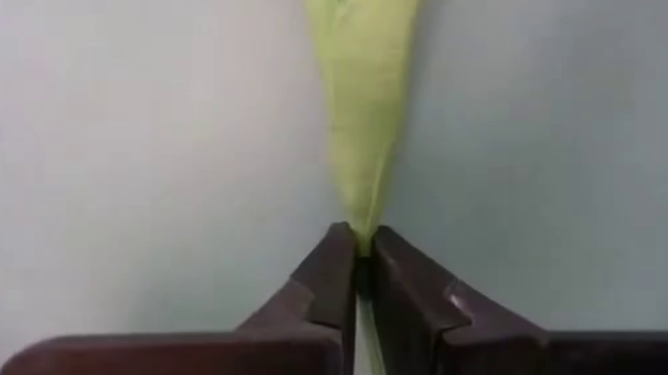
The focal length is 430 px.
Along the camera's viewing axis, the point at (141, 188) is 13 cm out.
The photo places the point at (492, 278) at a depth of 13 cm.
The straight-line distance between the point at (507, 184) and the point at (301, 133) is 6 cm.
